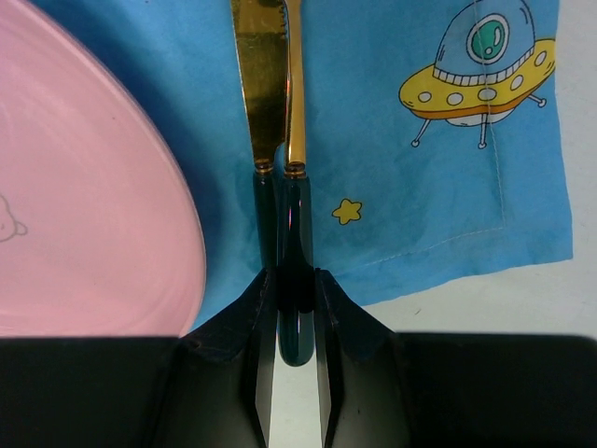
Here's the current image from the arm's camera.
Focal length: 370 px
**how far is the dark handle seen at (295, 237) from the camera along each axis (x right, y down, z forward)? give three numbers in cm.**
(0.0, 0.5, 13.3)

